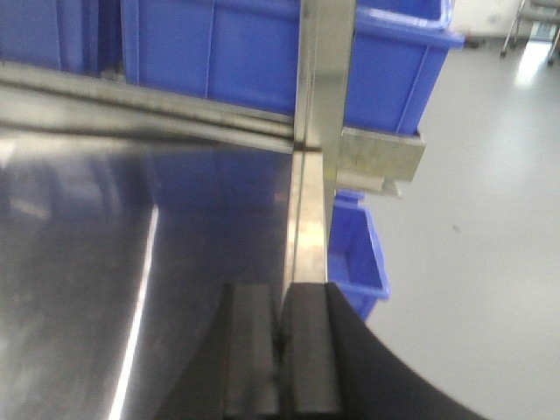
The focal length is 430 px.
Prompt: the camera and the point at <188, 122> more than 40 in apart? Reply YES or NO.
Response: NO

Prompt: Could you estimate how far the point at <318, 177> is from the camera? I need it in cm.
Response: 52.9 cm

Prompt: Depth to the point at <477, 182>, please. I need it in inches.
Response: 87.2 in

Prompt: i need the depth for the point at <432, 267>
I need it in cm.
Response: 163.4 cm

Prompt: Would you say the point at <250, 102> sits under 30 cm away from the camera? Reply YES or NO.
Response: NO

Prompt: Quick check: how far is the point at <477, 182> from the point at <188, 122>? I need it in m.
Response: 1.960 m

